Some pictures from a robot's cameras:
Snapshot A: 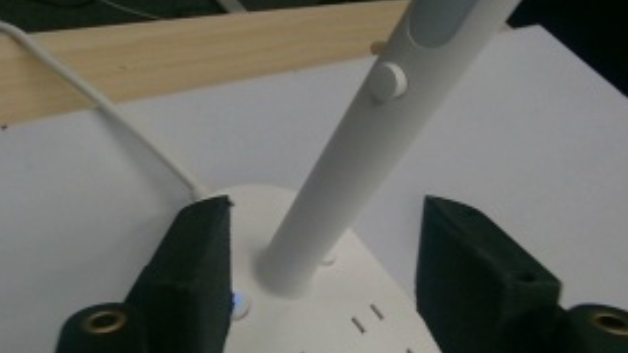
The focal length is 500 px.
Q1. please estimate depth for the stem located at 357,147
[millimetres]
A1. 150

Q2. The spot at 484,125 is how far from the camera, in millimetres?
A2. 421

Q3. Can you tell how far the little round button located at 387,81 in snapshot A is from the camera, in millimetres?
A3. 132

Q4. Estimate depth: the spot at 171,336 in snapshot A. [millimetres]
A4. 70

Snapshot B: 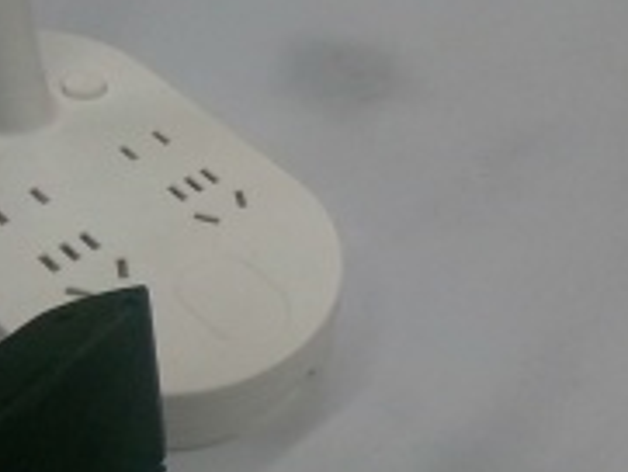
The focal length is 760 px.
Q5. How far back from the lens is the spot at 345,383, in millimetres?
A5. 242

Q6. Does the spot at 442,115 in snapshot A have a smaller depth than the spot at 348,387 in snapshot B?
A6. No

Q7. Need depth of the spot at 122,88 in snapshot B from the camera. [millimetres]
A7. 281

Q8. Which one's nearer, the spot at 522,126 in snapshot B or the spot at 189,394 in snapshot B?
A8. spot at 189,394 in snapshot B

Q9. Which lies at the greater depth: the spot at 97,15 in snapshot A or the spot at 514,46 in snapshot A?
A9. spot at 97,15 in snapshot A

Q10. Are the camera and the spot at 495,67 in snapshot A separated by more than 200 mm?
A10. Yes

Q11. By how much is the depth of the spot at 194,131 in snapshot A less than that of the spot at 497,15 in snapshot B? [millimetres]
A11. 115

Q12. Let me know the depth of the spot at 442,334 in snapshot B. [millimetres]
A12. 258

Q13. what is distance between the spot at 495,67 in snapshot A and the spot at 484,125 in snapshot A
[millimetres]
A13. 104

